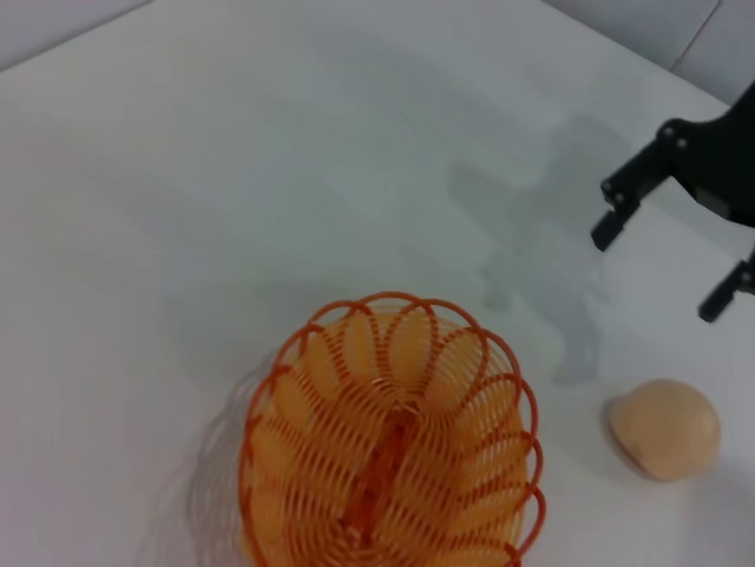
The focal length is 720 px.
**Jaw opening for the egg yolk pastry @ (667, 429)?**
2.3 inches

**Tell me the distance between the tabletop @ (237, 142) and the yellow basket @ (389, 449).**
9.6 inches

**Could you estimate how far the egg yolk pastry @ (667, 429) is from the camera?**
15.5 inches

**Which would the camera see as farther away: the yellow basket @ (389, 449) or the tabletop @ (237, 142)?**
The tabletop

